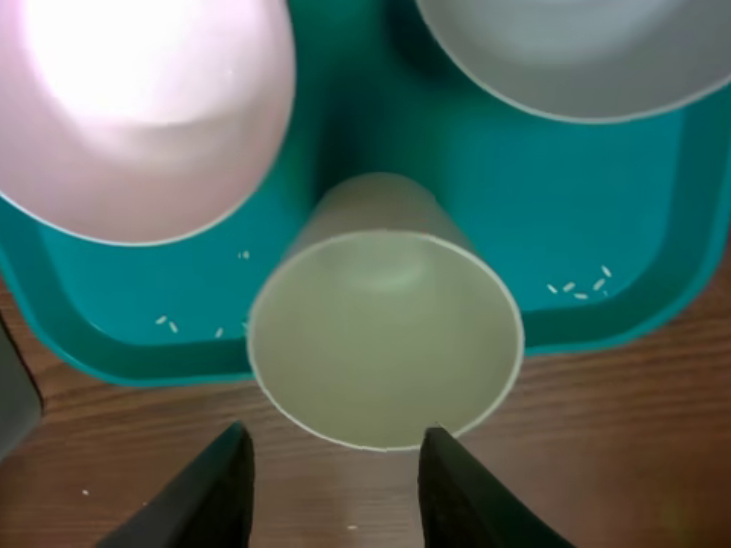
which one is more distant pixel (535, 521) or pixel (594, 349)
Pixel (594, 349) is further.
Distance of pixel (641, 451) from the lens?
That's 276 mm.
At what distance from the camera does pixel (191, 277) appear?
Roughly 224 mm.
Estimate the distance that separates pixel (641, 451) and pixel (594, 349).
It comes to 77 mm.
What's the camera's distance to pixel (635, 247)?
Close to 219 mm.
